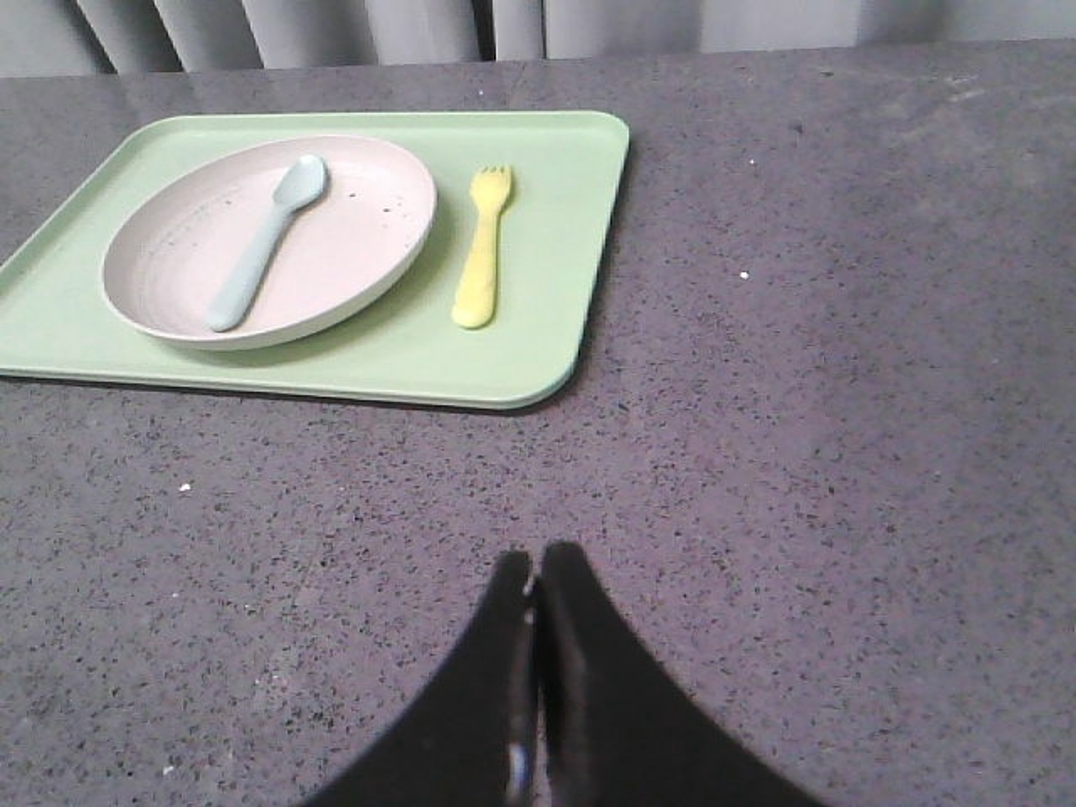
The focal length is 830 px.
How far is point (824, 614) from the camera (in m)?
0.31
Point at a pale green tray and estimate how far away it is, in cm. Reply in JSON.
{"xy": [397, 352], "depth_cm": 43.6}
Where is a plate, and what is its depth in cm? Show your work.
Pixel: (357, 239)
Edge pixels: (103, 291), (437, 196)
Apparent size = sqrt((437 - 103)**2 + (291 - 196)**2) = 347 px
Physical size ~ 19.3 cm
Distance from the camera = focal length * physical size / apparent size = 830 * 19.3 / 347 = 46.2 cm
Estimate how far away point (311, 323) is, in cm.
42.6
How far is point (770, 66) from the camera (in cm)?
60.3
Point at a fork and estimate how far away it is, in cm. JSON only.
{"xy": [491, 185], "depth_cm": 52.1}
